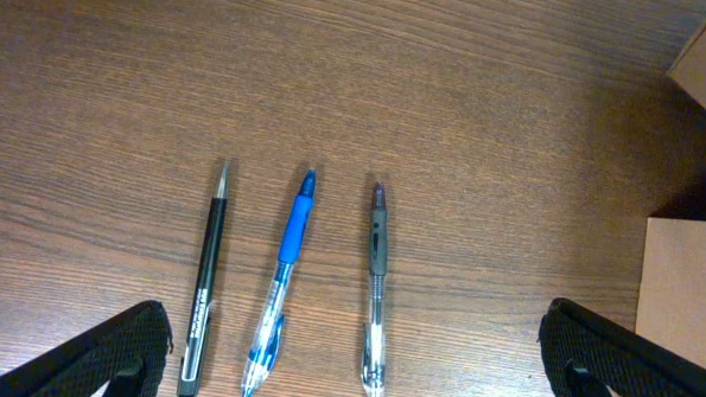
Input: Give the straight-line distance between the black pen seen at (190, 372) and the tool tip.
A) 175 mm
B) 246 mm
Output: A
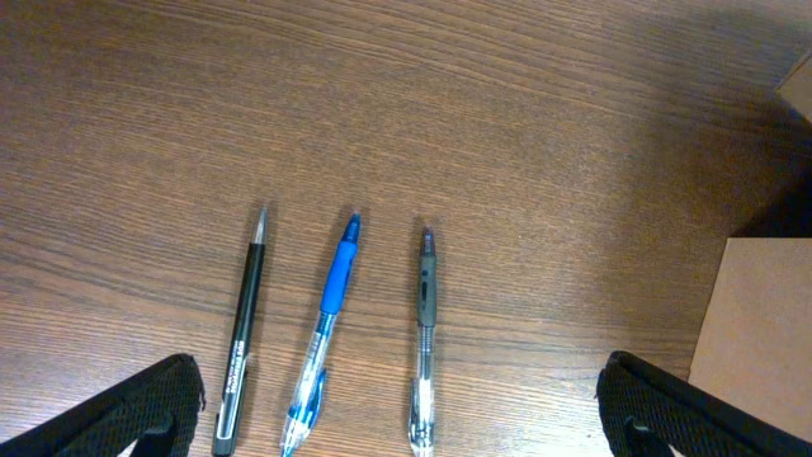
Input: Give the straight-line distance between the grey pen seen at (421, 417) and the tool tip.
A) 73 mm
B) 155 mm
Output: B
